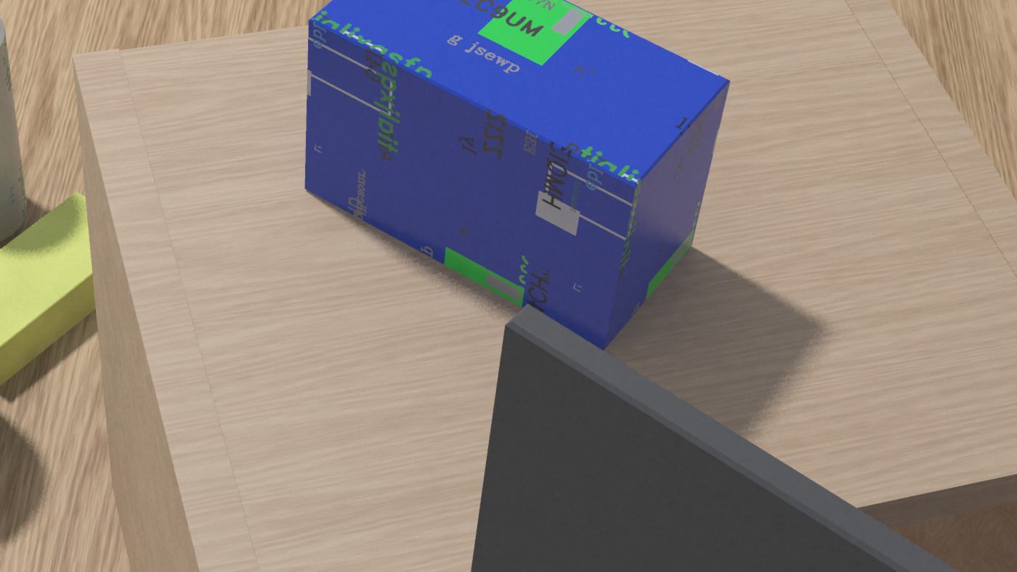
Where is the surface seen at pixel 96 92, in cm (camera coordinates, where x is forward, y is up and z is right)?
(75.4, 7.2, -15.4)

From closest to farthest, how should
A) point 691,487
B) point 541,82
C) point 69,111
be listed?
point 691,487, point 541,82, point 69,111

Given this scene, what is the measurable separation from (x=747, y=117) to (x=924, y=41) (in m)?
0.51

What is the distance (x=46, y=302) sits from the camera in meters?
1.01

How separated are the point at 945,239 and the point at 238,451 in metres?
0.28

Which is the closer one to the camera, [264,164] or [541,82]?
[541,82]

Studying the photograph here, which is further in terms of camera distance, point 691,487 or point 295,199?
point 295,199

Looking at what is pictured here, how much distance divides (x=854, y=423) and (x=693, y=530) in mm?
268

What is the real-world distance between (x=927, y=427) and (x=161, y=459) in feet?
0.85

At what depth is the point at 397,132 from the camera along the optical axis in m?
0.68

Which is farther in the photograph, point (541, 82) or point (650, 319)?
point (650, 319)

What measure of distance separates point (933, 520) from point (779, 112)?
186mm

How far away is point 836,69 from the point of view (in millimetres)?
802

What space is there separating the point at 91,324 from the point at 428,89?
0.43 meters

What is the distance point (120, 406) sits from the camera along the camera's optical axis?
2.727ft

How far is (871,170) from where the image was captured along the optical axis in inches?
30.12

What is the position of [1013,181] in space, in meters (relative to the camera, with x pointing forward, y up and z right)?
(1.173, 0.061, 0.294)

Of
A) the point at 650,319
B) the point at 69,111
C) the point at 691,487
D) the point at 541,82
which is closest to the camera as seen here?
the point at 691,487

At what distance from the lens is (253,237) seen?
713 mm

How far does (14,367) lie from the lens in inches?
39.74

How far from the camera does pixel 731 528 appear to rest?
1.367 ft

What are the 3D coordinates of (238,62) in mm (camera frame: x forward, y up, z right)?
(773, 86, -103)

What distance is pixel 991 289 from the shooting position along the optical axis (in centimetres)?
73.0
